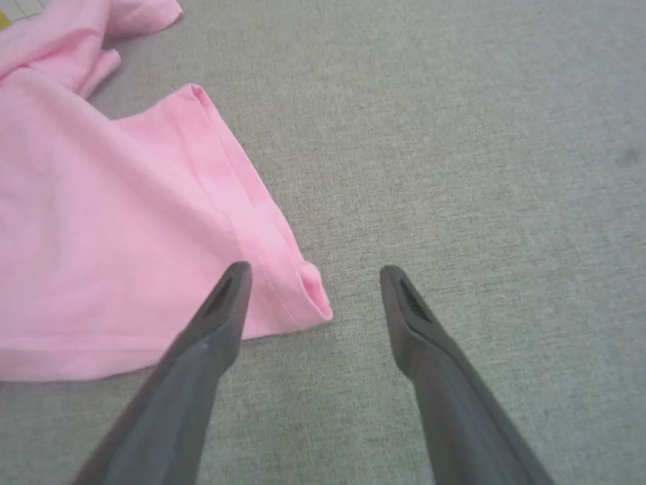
Input: What distance separates the spot at pixel (392,220) from the camera, in millimeters?
Output: 150
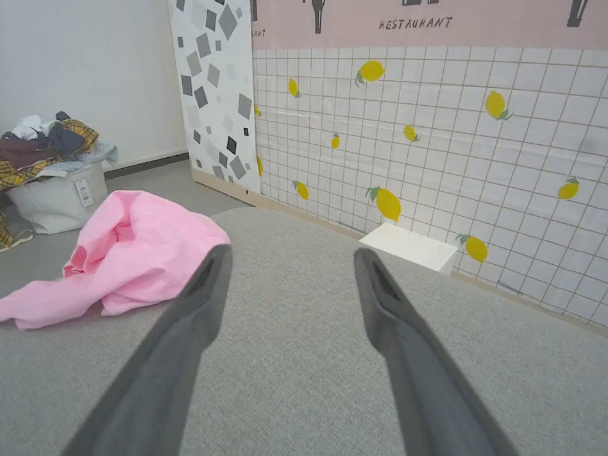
Input: What distance separates the spot at pixel (508,217) from the camera, in millimeters?
Output: 770
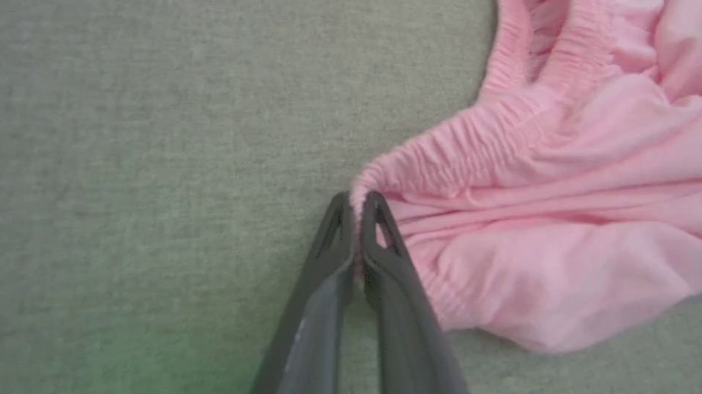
Input: What distance separates the spot at pixel (275,301) from the camera, in millimeters?
Output: 96
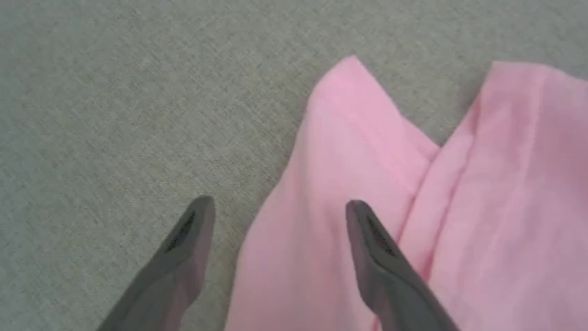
Input: What distance separates the spot at pixel (584,292) from the camera, in millimeters?
Output: 127
